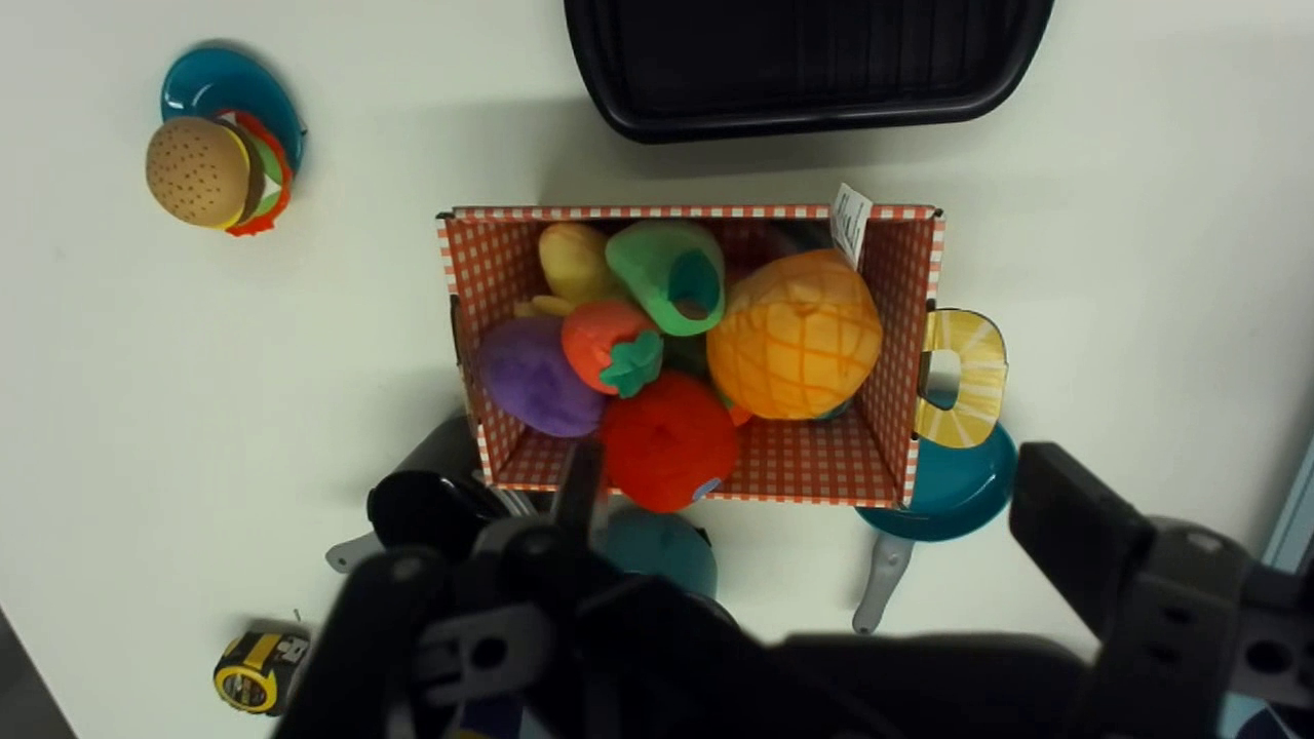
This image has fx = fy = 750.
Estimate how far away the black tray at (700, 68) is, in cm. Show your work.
Actual span: about 24.5 cm
Opposite edges: (581, 71), (1023, 71)
Span in the image = 1023 - 581 = 442 px
Distance = focal length * actual span / span in the image = 750 * 24.5 / 442 = 41.6 cm
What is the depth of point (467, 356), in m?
0.428
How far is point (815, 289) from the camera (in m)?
0.370
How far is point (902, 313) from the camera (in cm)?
41.8
